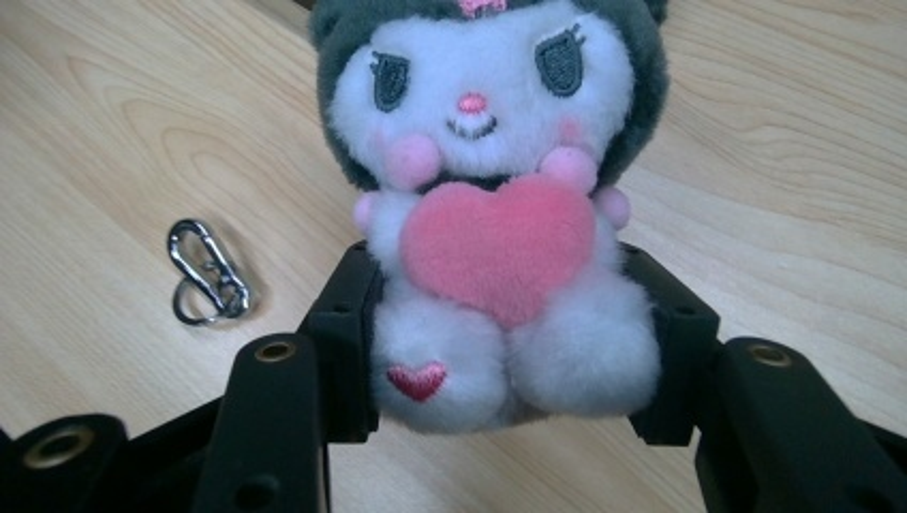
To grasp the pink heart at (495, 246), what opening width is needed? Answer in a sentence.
The breadth of the pink heart at (495, 246) is about 2.9 cm.
